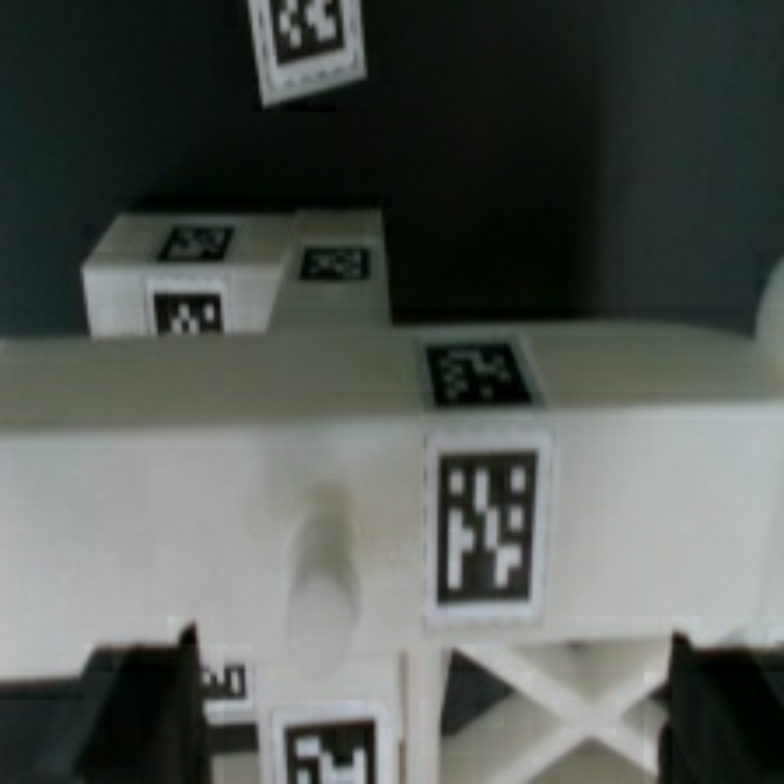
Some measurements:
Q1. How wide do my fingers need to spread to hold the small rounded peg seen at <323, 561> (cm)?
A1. Around 1.1 centimetres

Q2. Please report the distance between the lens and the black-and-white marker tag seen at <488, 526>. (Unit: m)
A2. Around 0.110 metres

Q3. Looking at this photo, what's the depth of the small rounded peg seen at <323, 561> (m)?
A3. Around 0.094 metres

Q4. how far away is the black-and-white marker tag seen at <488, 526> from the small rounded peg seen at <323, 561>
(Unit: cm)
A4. Around 3.5 centimetres

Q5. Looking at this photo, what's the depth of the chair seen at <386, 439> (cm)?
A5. Around 10.4 centimetres

